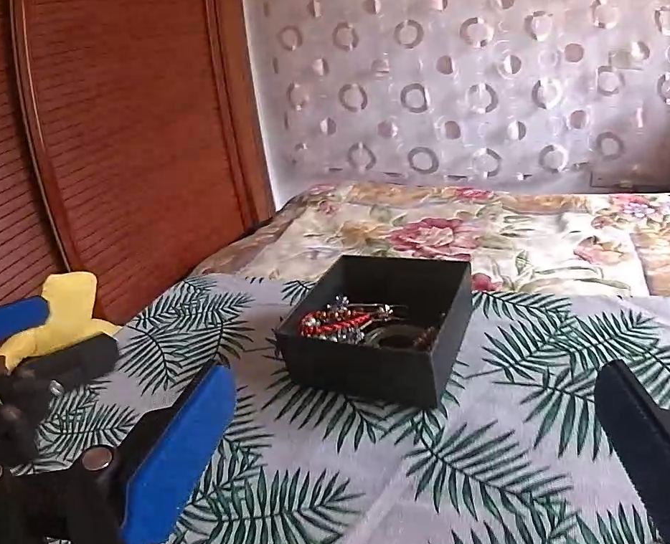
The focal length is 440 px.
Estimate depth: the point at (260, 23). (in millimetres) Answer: Around 2121 mm.
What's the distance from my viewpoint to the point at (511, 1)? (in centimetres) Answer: Roughly 160.1 cm.
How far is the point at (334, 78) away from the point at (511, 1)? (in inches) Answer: Around 38.3 in.
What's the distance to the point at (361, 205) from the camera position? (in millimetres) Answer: Around 1470 mm.
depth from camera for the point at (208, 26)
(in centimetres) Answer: Depth: 121.7 cm.
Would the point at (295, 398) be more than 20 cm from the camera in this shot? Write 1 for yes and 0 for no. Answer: 1
